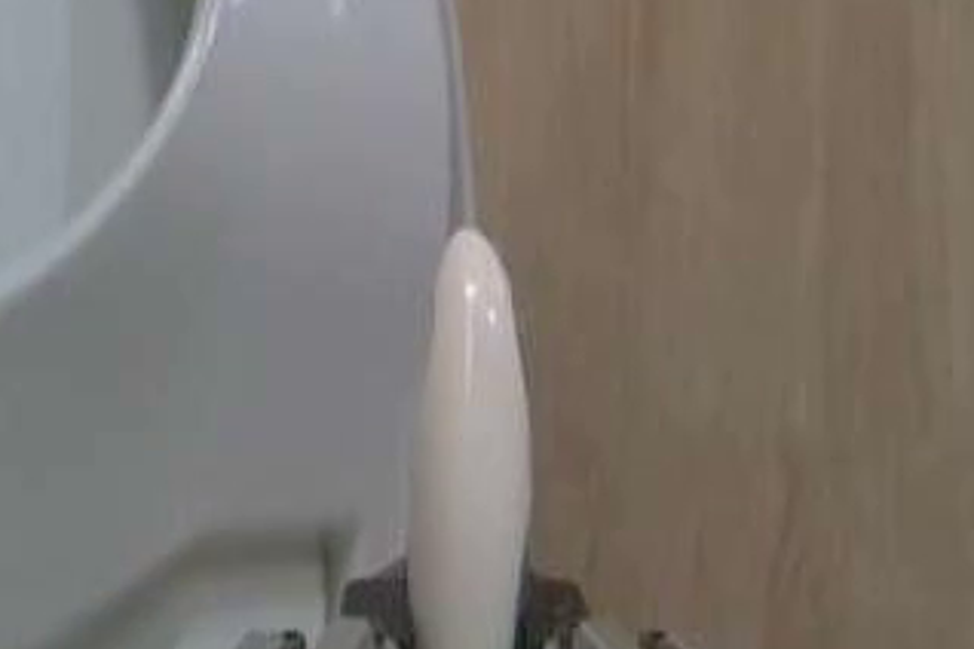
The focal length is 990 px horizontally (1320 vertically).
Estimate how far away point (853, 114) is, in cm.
52.9
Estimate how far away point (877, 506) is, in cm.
49.9
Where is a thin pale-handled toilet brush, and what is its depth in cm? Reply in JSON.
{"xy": [464, 469], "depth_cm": 17.3}
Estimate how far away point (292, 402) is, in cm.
28.2
